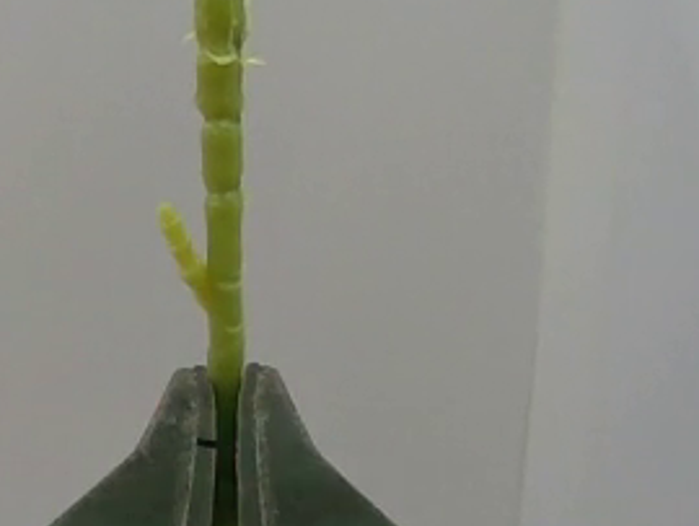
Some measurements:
The range from the camera to point (84, 325) is 59 centimeters.
The estimated distance from point (200, 522) to point (262, 314) is 54 centimeters.
From the lens, point (200, 522) is about 9 centimeters away.
